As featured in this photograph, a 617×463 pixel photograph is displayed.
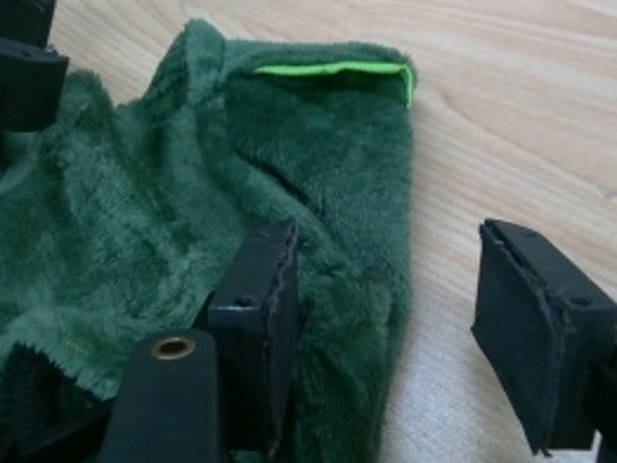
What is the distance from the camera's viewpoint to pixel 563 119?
14.6 centimetres

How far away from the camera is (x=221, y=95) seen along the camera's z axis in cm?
13.6

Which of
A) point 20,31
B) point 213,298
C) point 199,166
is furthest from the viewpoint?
point 20,31

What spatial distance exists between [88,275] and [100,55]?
0.119 m

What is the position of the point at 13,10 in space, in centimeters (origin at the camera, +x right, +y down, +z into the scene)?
(-9.5, -7.1, 17.1)

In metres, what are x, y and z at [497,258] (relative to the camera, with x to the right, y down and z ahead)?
(0.034, 0.005, 0.090)

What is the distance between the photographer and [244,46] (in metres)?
0.153

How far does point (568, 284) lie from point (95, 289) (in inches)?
3.67

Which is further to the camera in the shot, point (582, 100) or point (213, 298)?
point (582, 100)

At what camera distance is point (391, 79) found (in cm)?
12.3

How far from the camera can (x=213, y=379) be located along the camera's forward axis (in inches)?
2.45

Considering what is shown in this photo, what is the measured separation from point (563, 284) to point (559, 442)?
0.024m

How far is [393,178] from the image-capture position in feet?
0.347

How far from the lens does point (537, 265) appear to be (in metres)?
0.079

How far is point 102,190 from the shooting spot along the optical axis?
14.0 cm

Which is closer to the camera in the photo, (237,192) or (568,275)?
(568,275)

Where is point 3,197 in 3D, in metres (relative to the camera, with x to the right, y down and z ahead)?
(-0.082, -0.009, 0.145)

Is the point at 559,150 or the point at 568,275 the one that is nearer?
the point at 568,275

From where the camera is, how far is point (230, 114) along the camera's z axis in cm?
13.0

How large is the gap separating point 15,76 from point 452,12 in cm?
13.7

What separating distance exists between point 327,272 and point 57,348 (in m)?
0.046

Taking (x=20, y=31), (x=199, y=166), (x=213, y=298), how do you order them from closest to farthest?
1. (x=213, y=298)
2. (x=199, y=166)
3. (x=20, y=31)

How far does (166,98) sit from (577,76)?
13.0cm
